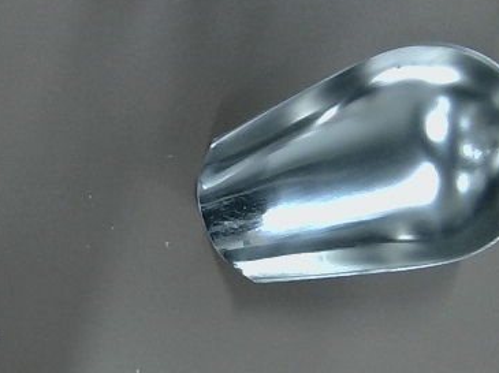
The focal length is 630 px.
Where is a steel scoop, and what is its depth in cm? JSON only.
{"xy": [401, 164], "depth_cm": 29.3}
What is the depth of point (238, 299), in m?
0.310
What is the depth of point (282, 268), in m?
0.300
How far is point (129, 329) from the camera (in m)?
0.307
